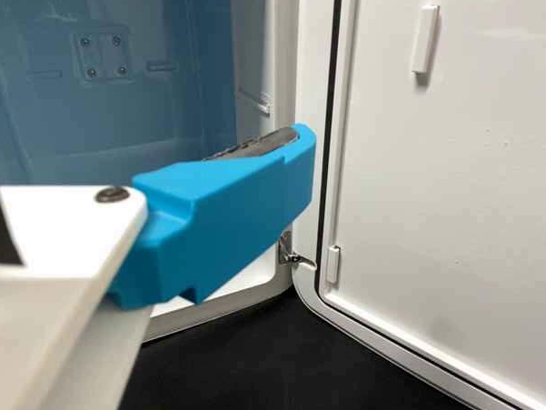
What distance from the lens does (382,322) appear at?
321 mm

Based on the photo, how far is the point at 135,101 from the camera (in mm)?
423

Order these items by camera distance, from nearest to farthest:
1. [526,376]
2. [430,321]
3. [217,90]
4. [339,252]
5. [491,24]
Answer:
[491,24]
[526,376]
[430,321]
[339,252]
[217,90]

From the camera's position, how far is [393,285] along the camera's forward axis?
30.1 cm

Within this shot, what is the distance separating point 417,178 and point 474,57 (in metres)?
0.077

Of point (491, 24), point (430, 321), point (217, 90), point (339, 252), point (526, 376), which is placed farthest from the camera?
point (217, 90)

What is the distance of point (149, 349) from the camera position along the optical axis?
0.341 metres

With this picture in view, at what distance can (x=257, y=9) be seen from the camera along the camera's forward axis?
10.82 inches

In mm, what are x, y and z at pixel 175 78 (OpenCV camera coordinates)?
(-105, -136, 426)

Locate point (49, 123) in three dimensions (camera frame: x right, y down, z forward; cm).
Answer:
(-22.3, -8.2, 39.7)

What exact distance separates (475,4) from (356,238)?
171mm

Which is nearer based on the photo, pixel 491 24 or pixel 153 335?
pixel 491 24

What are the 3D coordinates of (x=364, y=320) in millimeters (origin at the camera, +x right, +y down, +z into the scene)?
(76, 95, 329)

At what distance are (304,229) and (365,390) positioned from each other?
0.134 metres

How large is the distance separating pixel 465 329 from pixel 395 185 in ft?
0.359

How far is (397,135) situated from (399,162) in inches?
0.72

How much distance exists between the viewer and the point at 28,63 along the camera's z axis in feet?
1.195

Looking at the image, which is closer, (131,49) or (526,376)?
(526,376)

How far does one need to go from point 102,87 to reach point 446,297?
1.204ft

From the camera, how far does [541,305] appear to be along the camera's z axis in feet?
0.773

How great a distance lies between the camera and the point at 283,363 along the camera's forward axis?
0.331m

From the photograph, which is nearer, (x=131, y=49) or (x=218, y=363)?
(x=218, y=363)

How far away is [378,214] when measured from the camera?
0.943 feet
